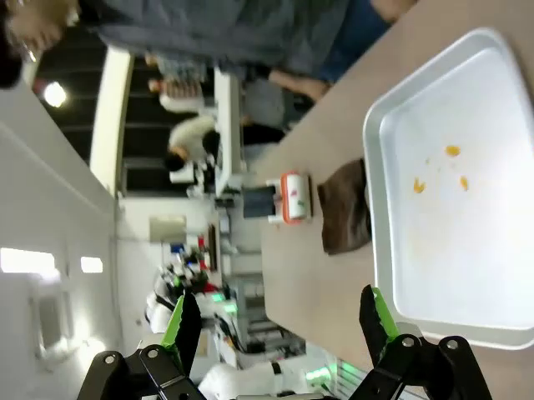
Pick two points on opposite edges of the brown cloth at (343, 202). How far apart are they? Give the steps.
True size: about 16.9 cm
Edge pixels: (340, 167), (348, 251)
Size in the image = sqrt((348 - 340)^2 + (251 - 167)^2) = 84 px
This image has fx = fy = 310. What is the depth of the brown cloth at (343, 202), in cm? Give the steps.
Depth = focal length * true size / size in the image = 310 * 16.9 / 84 = 62.4 cm
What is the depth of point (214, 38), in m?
0.59
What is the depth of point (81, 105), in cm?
487.0
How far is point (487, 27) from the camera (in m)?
0.25
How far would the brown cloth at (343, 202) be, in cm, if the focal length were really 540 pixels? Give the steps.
Depth = focal length * true size / size in the image = 540 * 16.9 / 84 = 108.6 cm
